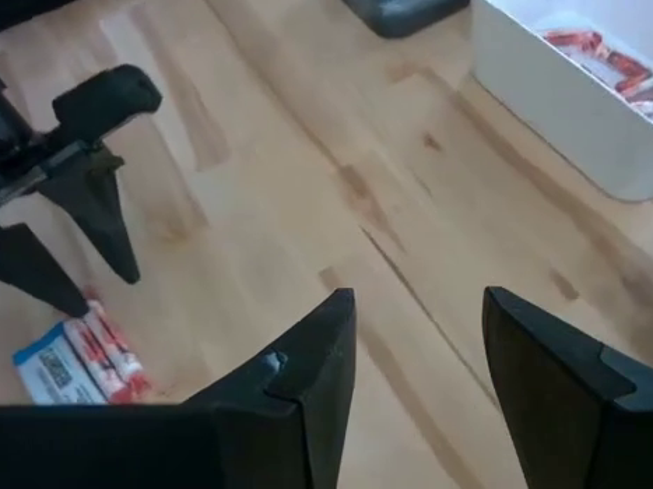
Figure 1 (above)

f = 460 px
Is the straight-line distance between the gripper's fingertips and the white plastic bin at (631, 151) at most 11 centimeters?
No
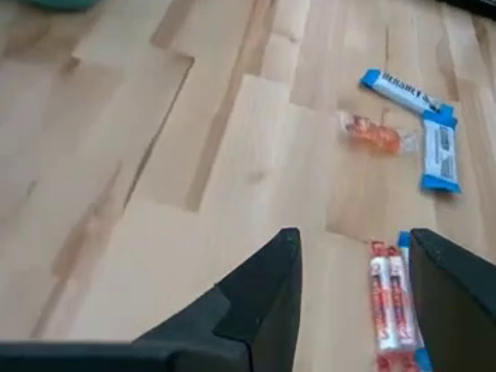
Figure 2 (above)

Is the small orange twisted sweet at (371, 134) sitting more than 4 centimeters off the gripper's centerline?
Yes
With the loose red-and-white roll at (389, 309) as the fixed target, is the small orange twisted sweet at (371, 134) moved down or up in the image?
down
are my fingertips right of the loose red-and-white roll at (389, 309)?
No
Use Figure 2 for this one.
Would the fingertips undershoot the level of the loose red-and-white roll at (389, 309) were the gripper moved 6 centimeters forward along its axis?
Yes
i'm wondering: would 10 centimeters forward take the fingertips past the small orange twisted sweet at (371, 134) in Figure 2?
No
